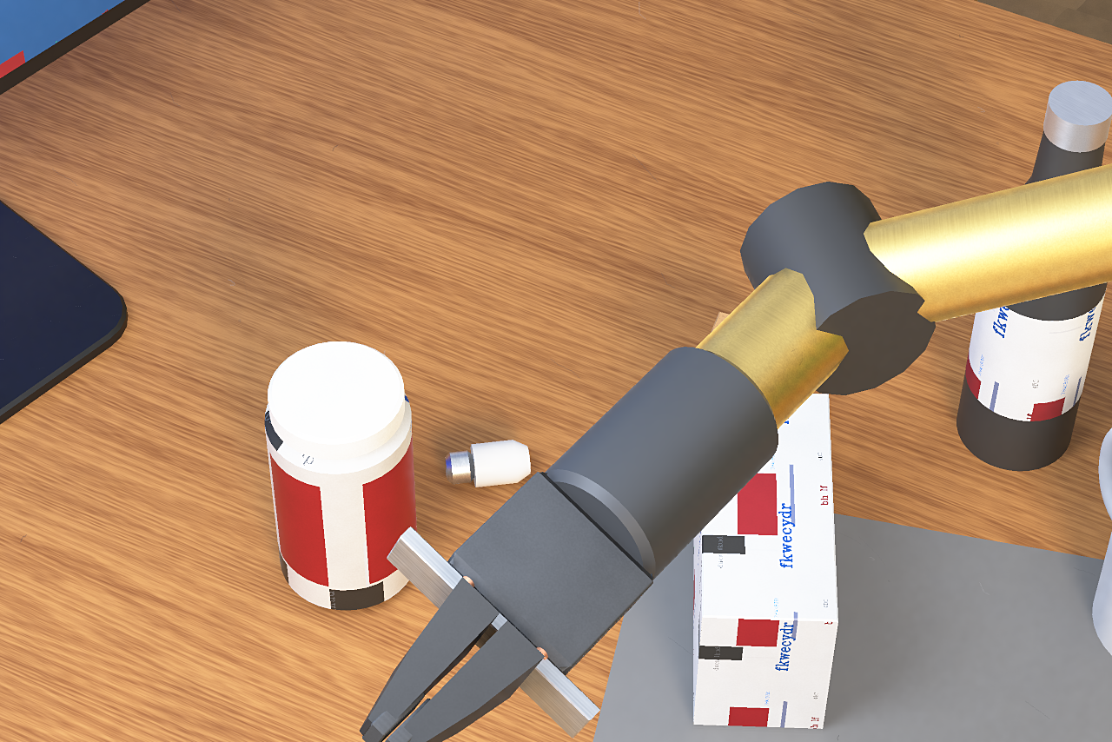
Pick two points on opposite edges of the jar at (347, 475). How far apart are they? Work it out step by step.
Physical size ≈ 6.7 cm
Edge pixels: (271, 479), (413, 472)
Apparent size = √((413 - 271)² + (479 - 472)²) = 142 px
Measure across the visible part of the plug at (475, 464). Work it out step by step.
Physical size ≈ 4.2 cm
Edge pixels: (446, 468), (529, 459)
Apparent size = √((529 - 446)² + (468 - 459)²) = 83 px
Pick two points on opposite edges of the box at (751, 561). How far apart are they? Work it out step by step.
Physical size ≈ 6.6 cm
Edge pixels: (693, 561), (835, 561)
Apparent size = 835 - 693 = 142 px
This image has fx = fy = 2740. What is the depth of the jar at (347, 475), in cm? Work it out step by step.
Distance = focal length · physical size / apparent size = 2740 · 6.7 / 142 = 129.3 cm
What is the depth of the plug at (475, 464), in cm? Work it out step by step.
Distance = focal length · physical size / apparent size = 2740 · 4.2 / 83 = 138.7 cm
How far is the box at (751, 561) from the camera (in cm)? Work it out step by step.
Distance = focal length · physical size / apparent size = 2740 · 6.6 / 142 = 127.4 cm
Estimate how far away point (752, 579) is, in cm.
125.3
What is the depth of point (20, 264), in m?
1.488
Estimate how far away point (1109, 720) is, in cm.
130.9
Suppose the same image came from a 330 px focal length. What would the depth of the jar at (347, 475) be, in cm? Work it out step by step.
Distance = focal length · physical size / apparent size = 330 · 6.7 / 142 = 15.6 cm
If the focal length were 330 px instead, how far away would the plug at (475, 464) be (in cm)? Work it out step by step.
Distance = focal length · physical size / apparent size = 330 · 4.2 / 83 = 16.7 cm
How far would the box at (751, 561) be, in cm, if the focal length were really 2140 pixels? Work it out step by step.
Distance = focal length · physical size / apparent size = 2140 · 6.6 / 142 = 99.5 cm
